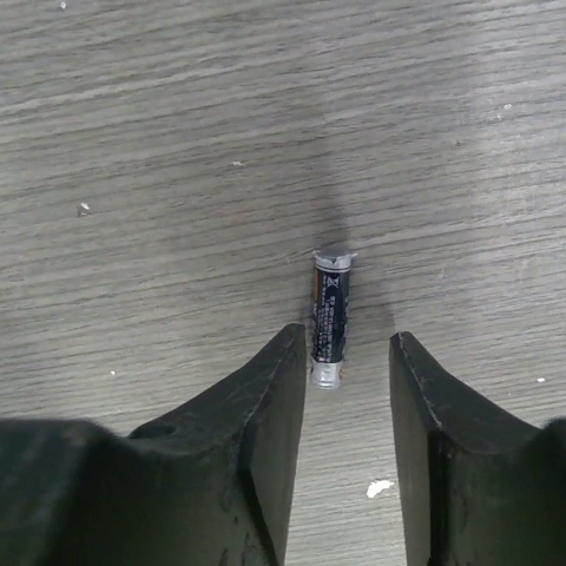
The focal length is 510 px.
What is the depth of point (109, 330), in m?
0.155
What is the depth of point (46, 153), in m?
0.135
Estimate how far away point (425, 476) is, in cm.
7.0
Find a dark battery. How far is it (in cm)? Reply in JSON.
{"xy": [334, 260], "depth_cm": 14.3}
